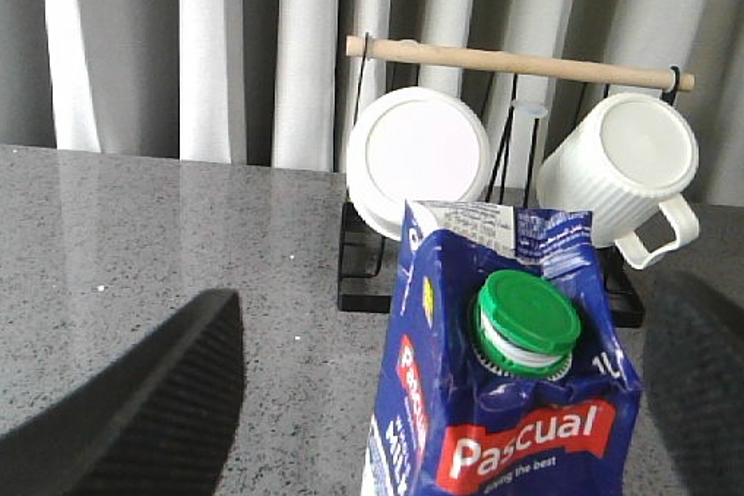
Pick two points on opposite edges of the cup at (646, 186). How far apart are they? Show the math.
Actual size ~ 9.8 cm
Edge pixels: (573, 131), (697, 225)
Size in the image = sqrt((697 - 573)**2 + (225 - 131)**2) = 156 px
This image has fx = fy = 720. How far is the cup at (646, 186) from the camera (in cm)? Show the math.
Depth = focal length * actual size / size in the image = 720 * 9.8 / 156 = 45.2 cm
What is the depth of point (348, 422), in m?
0.410
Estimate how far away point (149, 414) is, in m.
0.083
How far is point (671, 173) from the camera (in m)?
0.453
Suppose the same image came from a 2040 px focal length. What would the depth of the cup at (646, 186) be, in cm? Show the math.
Depth = focal length * actual size / size in the image = 2040 * 9.8 / 156 = 128.2 cm
